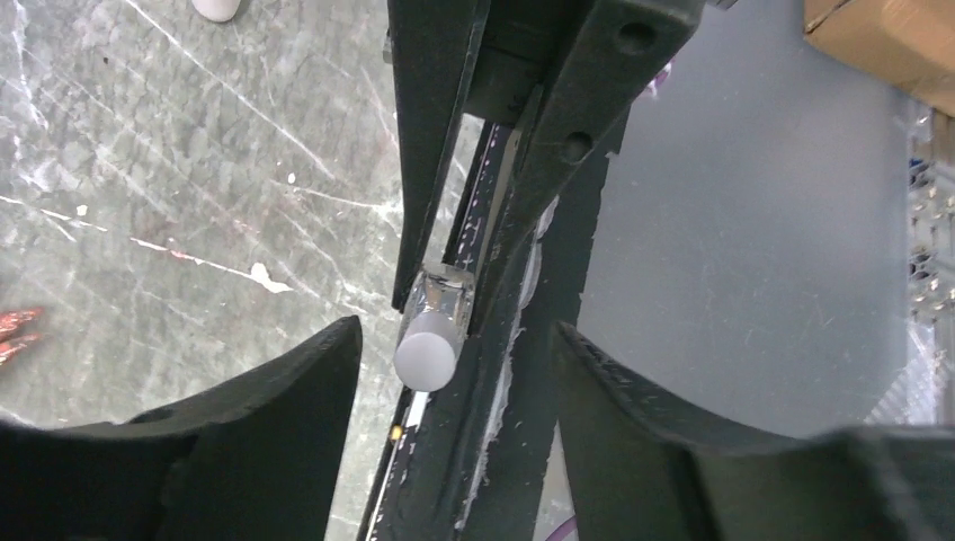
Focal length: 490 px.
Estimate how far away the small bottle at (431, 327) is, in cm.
15.1
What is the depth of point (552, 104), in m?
0.113
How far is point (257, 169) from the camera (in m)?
0.377
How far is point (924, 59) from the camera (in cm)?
54.6
